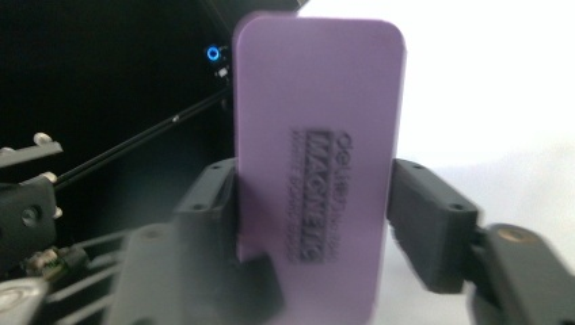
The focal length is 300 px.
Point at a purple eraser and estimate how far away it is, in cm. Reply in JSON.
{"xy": [318, 65], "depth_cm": 7.8}
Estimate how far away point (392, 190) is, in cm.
8.5
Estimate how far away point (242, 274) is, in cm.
8.2
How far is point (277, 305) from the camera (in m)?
0.085
